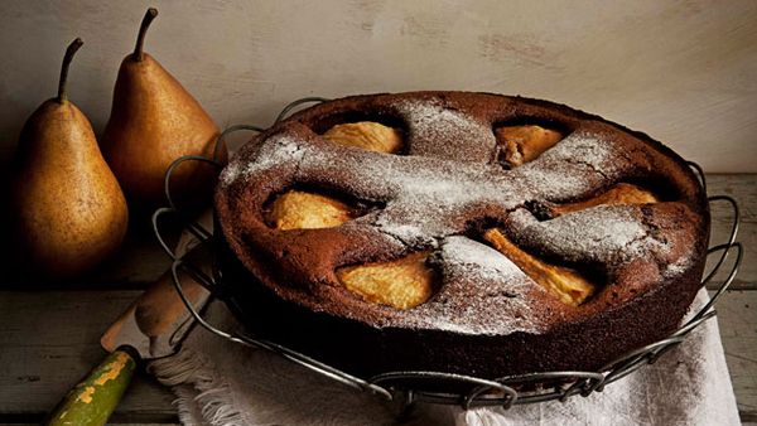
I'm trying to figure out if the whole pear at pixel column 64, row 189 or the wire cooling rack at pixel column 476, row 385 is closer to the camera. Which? the wire cooling rack
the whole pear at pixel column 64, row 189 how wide 5.9 cm
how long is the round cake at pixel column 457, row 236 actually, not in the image 24.1 cm
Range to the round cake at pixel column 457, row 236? 75.6 cm
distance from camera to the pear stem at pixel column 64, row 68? 80.4 cm
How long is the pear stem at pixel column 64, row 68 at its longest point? 3.5 cm
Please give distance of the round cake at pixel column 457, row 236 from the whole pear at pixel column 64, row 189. 22.3 cm
